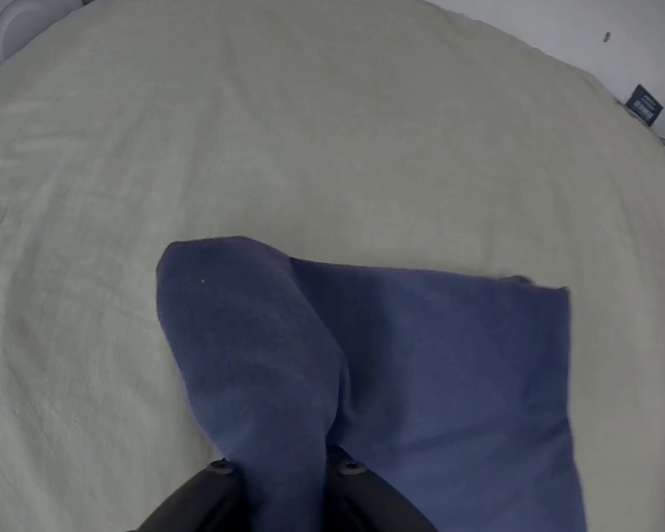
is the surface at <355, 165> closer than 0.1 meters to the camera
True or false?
False.
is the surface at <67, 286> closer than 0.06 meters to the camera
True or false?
False.
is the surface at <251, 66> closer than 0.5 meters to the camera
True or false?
True.
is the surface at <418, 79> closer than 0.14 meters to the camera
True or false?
False.
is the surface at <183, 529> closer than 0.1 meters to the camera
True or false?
True.
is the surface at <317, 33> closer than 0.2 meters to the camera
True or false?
False.
